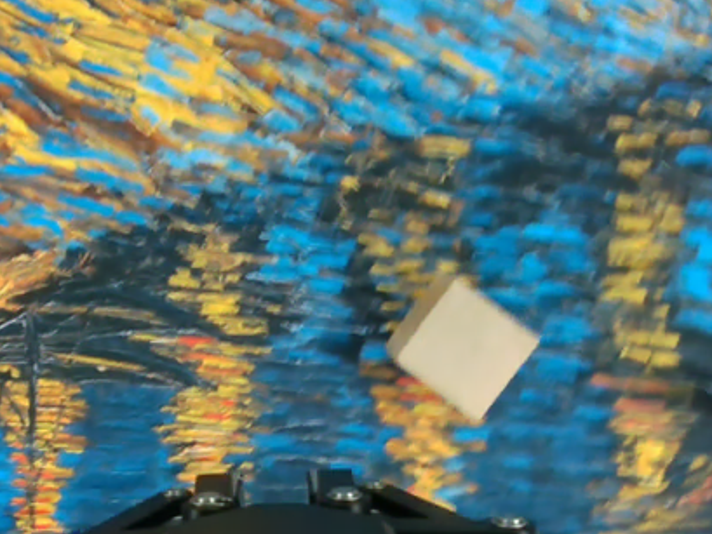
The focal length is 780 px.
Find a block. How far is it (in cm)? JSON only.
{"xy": [462, 345], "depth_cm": 44.9}
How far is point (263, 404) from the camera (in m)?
0.515
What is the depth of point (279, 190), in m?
0.506
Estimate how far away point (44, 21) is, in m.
0.504
